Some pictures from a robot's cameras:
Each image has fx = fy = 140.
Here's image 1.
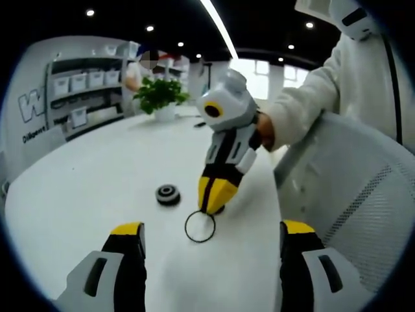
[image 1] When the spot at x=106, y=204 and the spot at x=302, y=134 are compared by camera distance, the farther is the spot at x=302, y=134.
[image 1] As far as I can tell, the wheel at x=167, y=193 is 22 centimetres from the camera.
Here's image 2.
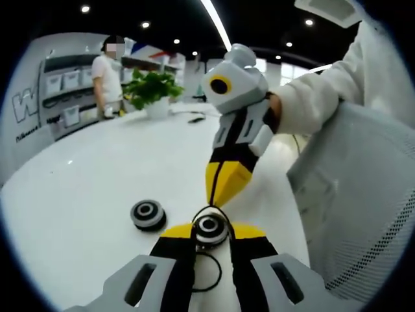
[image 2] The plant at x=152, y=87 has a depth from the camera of 62 centimetres.
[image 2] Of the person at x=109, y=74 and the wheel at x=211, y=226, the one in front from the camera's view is the wheel.
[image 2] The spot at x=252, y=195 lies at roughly 20 centimetres from the camera.
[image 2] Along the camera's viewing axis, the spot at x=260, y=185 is 22 centimetres out.
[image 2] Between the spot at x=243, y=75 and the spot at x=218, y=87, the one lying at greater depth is the spot at x=218, y=87.
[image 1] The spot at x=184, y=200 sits 23 centimetres from the camera.
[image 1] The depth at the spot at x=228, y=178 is 17 centimetres.
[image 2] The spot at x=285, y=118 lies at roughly 18 centimetres from the camera.
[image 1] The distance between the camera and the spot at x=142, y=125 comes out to 79 centimetres.
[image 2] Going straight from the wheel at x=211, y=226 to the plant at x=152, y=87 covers 73 centimetres.
